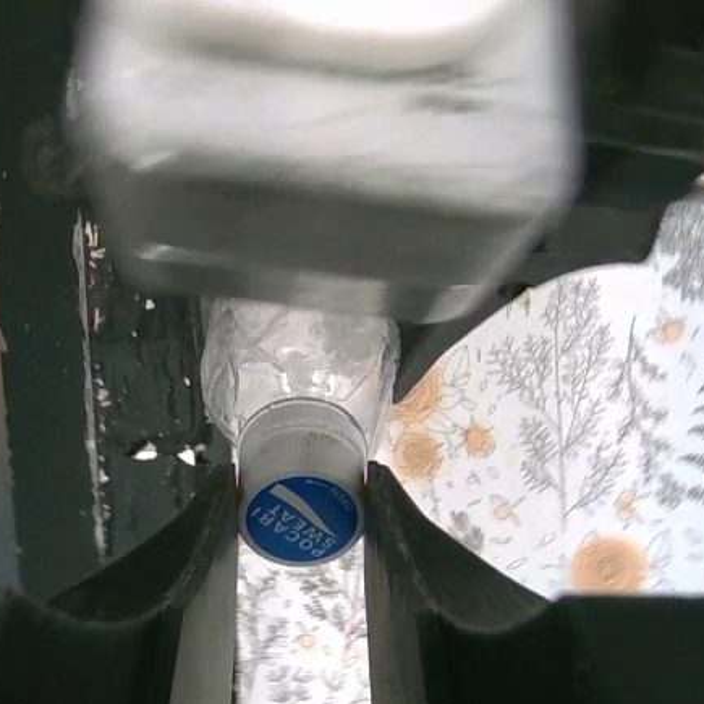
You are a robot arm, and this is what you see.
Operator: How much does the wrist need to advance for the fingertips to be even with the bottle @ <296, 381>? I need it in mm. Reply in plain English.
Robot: Moving straight along its axis, the tool tip reaches the level of the bottle @ <296, 381> after 25 millimeters.
